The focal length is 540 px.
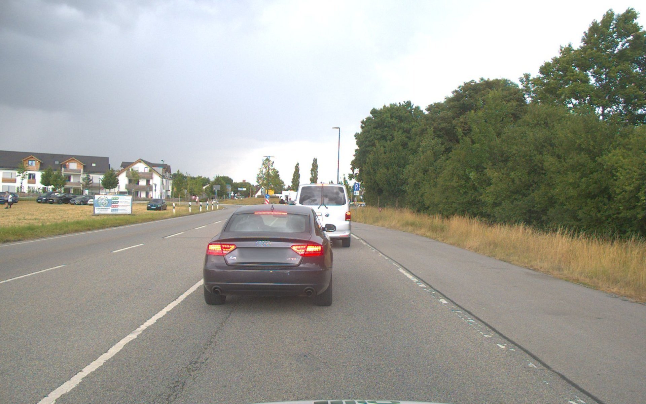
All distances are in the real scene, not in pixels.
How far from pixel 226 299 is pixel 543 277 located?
7760 millimetres

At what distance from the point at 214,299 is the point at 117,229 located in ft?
66.8

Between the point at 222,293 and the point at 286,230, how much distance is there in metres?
1.14

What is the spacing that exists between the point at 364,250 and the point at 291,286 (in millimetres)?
9597

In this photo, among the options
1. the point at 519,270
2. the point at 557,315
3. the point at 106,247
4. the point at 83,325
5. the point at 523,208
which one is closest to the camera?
the point at 83,325

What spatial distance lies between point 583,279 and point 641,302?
2871 mm

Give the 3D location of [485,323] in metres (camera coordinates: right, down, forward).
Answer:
(1.99, 1.51, 6.91)

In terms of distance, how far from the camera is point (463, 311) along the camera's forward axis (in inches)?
296

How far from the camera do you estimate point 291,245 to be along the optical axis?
22.8ft

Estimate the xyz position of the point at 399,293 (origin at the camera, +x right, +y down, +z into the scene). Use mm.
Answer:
(1181, 1492, 8960)

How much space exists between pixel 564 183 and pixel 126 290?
17334mm

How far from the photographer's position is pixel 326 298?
7.57 metres

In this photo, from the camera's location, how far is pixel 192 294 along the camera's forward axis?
860 centimetres

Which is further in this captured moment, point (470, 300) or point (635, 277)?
point (635, 277)

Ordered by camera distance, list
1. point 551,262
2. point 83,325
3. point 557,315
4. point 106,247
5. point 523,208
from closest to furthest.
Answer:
point 83,325
point 557,315
point 551,262
point 106,247
point 523,208

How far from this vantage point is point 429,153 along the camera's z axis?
4257 cm

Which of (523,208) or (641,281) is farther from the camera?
(523,208)

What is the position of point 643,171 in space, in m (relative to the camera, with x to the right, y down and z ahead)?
(9.81, -0.79, 16.93)

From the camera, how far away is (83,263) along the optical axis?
12.4 m

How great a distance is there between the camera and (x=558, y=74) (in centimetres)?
3346

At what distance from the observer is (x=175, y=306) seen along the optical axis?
7.66m

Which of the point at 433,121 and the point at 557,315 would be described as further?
the point at 433,121

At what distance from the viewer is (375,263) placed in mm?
13120
